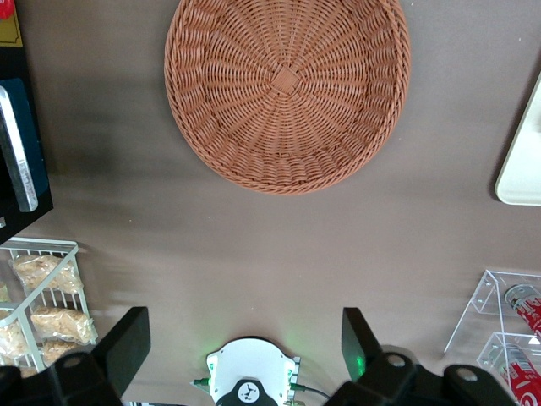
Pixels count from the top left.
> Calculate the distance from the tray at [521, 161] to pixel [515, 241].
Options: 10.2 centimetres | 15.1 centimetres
15.1 centimetres
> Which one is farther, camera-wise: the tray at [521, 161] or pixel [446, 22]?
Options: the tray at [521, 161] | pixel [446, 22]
the tray at [521, 161]
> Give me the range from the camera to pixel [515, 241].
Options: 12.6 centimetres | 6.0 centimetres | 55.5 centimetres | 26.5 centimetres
55.5 centimetres
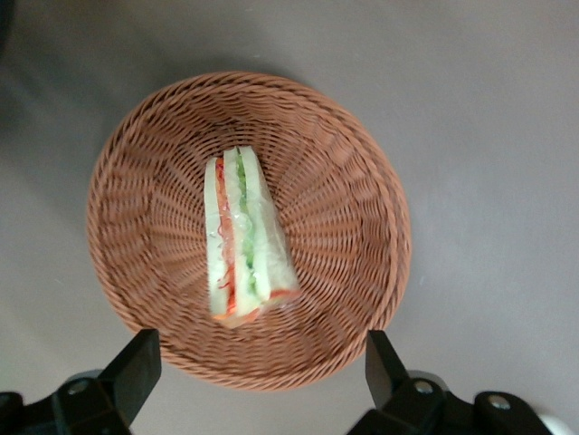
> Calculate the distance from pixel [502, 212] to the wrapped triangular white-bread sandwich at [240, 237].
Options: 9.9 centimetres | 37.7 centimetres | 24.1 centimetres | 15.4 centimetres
24.1 centimetres
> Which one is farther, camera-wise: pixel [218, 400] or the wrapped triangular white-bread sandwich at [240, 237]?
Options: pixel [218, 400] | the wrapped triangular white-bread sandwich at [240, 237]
pixel [218, 400]
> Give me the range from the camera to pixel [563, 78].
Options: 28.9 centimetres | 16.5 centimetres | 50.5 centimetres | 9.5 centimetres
28.9 centimetres
